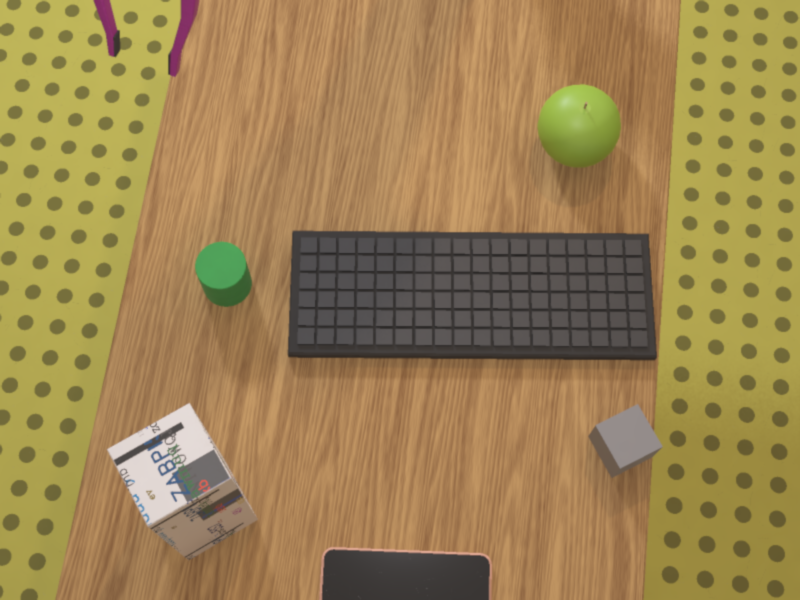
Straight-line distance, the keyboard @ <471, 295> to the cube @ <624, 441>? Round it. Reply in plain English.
8 in

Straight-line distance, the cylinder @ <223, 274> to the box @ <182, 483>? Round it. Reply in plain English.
11 in

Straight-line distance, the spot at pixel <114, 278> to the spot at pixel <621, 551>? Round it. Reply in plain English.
52 in

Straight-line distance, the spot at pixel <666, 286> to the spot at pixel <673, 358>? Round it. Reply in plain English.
5 in

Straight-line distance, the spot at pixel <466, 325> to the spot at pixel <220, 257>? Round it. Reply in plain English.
10 in

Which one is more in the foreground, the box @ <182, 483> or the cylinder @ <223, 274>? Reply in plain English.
It's the box.

